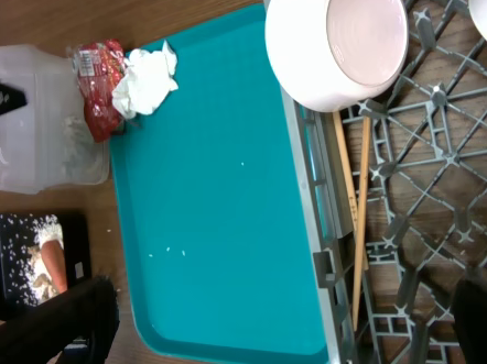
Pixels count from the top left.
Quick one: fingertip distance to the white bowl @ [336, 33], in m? ~0.196 m
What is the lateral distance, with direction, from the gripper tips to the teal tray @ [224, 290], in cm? Left by 7.8 cm
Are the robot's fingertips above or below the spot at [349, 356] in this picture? Above
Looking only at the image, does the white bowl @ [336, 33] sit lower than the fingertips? Nope
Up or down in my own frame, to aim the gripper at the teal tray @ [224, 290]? Down
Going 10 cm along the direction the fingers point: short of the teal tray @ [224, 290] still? Yep
